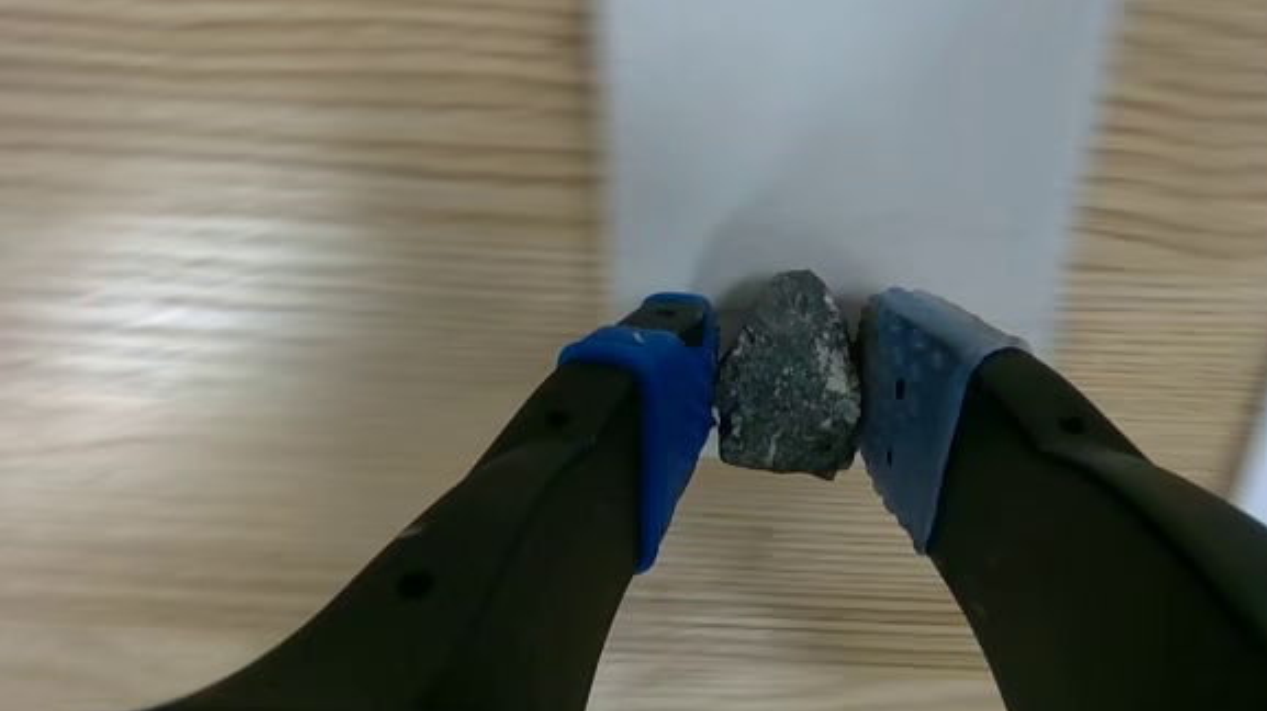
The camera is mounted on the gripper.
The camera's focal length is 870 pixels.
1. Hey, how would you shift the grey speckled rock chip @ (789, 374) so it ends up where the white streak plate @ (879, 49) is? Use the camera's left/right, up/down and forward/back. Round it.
1 cm right, then 4 cm up, then 3 cm back
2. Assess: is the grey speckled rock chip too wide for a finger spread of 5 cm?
no
